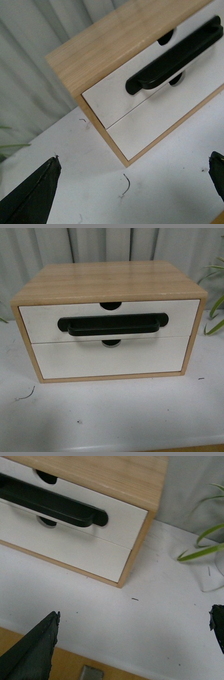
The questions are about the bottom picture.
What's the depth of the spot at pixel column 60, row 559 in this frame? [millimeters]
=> about 405 mm
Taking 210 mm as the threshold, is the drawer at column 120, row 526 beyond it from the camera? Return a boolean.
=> true
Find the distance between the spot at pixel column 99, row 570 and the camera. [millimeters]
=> about 395 mm
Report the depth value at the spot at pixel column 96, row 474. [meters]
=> about 0.281 m
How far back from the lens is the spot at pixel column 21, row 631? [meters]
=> about 0.314 m
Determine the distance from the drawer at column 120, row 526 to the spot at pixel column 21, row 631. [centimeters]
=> about 24.5 cm
